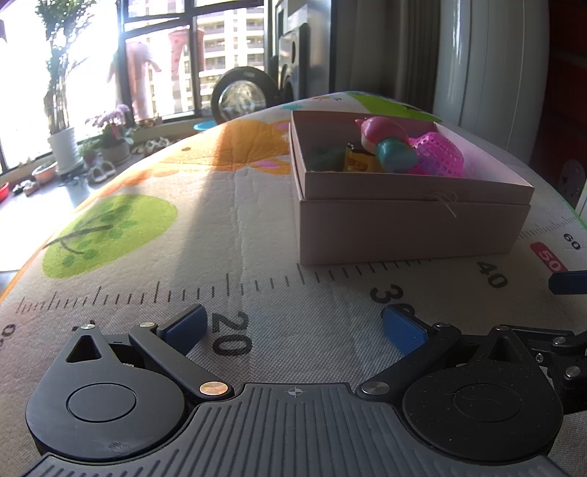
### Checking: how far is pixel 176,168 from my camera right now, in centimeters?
30.4

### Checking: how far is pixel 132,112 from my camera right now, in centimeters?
195.5

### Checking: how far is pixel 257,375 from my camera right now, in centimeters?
11.3

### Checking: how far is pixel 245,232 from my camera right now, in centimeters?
20.5

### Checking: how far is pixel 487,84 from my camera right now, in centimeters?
45.5

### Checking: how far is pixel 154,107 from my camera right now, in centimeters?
202.8

